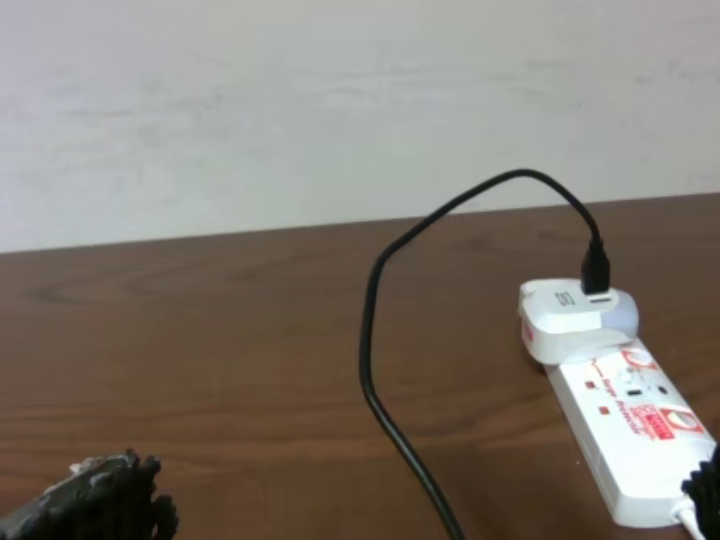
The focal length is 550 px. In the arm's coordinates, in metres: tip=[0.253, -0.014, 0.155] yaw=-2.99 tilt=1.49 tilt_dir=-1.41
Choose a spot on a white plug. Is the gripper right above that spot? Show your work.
White plug: at (575, 314)
Where the gripper would land: below the picture
Gap right in the picture ≈ 0.089 m
Gap up in the picture ≈ 0.228 m
Picture right, in the arm's axes = (cos(yaw), sin(yaw)) = (cos(-2.99), sin(-2.99)) = (-0.989, -0.151)
Picture up, in the arm's axes = (-sin(yaw), cos(yaw)) = (0.151, -0.989)
Move = gap right * picture right + gap up * picture up = 0.089 * (-0.989, -0.151) + 0.228 * (0.151, -0.989) = (-0.054, -0.239) m
New position = tip + move = (0.253, -0.014) + (-0.054, -0.239) = (0.199, -0.253) m
Distance to move = sqrt((-0.054)^2 + (-0.239)^2) = 0.245 m
Lined up (within 0.02 m)? 0.245 >= 0.02, so no
